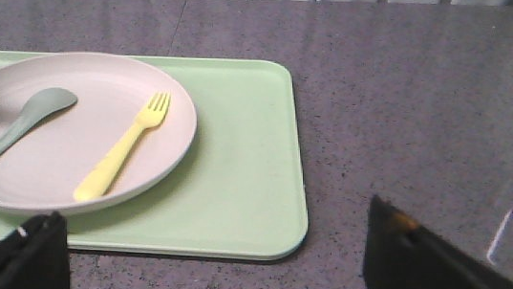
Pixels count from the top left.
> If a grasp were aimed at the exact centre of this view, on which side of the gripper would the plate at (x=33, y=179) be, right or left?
Left
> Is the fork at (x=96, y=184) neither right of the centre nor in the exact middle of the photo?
Yes
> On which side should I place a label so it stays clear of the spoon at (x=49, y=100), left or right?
Right
